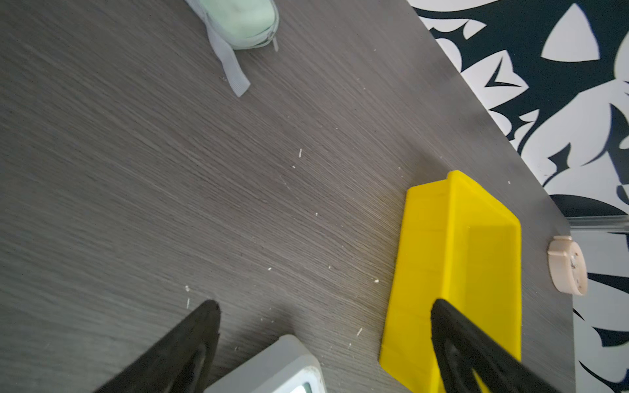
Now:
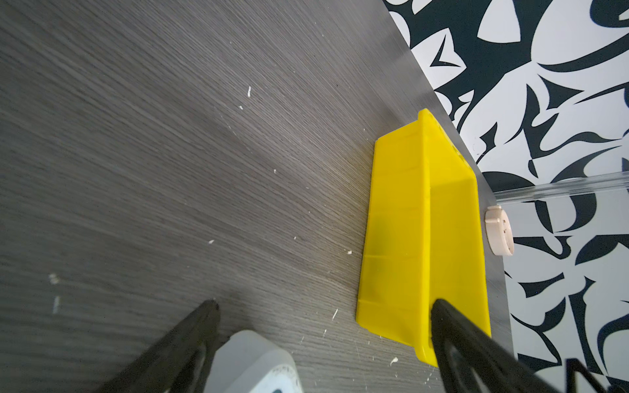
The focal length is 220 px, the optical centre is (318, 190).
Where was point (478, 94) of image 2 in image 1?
[544, 113]
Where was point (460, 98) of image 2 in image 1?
[521, 118]
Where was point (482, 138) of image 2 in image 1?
[550, 158]
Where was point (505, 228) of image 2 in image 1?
[576, 262]
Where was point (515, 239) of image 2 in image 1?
[591, 275]
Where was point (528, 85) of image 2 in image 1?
[612, 105]
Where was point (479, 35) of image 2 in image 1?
[544, 56]
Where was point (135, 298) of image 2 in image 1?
[225, 304]
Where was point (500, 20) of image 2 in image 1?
[571, 38]
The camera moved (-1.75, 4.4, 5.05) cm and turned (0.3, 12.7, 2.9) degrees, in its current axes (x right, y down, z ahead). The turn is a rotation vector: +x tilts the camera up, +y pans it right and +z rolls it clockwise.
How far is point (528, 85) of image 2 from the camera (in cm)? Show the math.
Match in image 1: (612, 105)
Lens distortion: small, but non-square pixels can throw off triangulation
Estimated depth ≈ 52.8 cm
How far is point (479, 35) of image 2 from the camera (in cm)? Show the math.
Match in image 1: (544, 56)
Lens distortion: small, but non-square pixels can throw off triangulation
Estimated depth ≈ 47.6 cm
